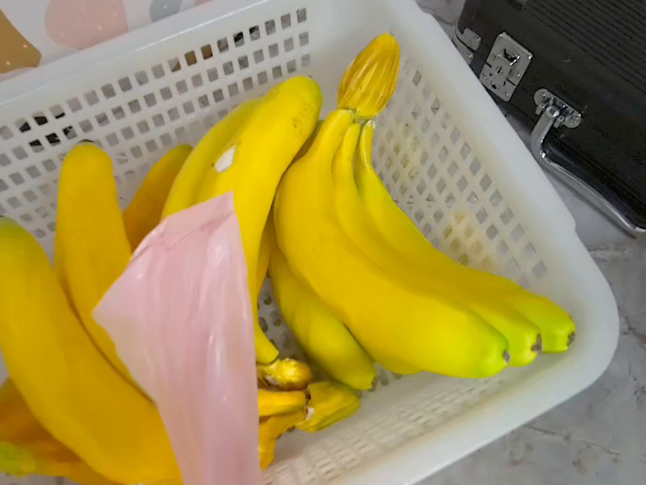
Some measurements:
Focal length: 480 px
Query: how about the point at 81,345, is it farther than 5 in from the camera
Result: yes
Query: In this picture, how far from the camera is the point at 493,15 in inches?
Result: about 14.2 in
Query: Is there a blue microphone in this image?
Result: no
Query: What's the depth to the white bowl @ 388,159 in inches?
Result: not visible
Query: So how far away from us is the bananas @ 384,281 in this picture in inches?
Result: about 8.5 in
Query: Locate the white basket and estimate the distance from the camera (inches).
Result: 427,430, 8.2 in
